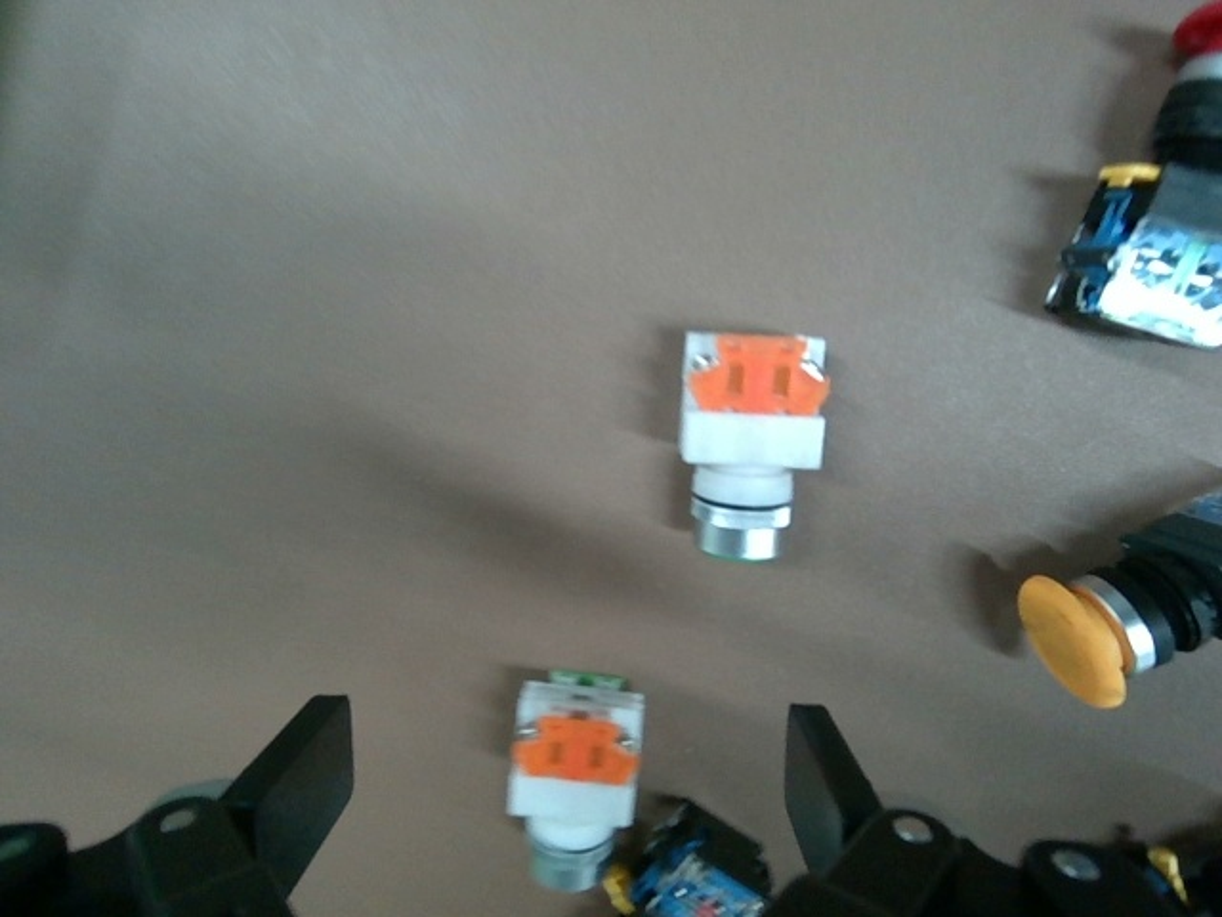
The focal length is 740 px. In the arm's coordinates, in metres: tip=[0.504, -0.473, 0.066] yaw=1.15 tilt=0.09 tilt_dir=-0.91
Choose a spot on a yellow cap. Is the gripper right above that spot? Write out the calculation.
Yellow cap: pixel (1083, 648)
Where the gripper would land: (594, 623)
Gap right in the picture ≈ 0.134 m
Gap up in the picture ≈ 0.005 m (measured parallel to the ground, though from here the point appears below the landing spot)
Picture right, in the arm's axes = (cos(yaw), sin(yaw)) = (cos(1.15), sin(1.15)) = (0.408, 0.913)
Picture up, in the arm's axes = (-sin(yaw), cos(yaw)) = (-0.913, 0.408)
Move = gap right · picture right + gap up · picture up = 0.134 · (0.408, 0.913) + 0.005 · (-0.913, 0.408) = (0.050, 0.124) m
New position = tip + move = (0.504, -0.473) + (0.050, 0.124) = (0.554, -0.349) m
Distance to move = √(0.050² + 0.124²) = 0.134 m
Lined up (within 0.02 m)? 0.134 ≥ 0.02, so no
